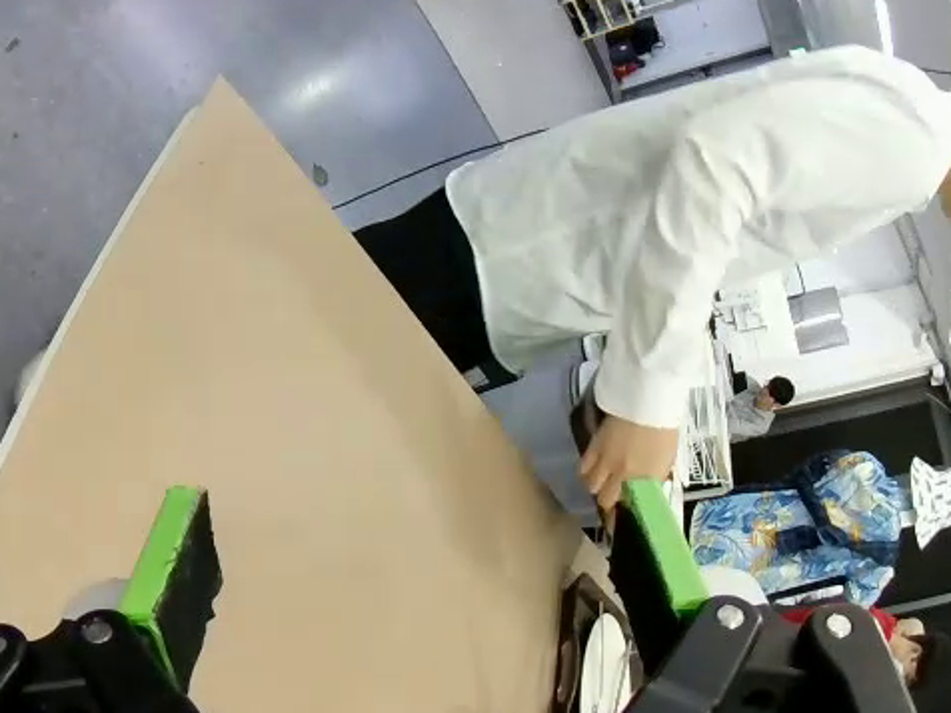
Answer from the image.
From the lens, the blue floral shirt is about 166.2 centimetres away.
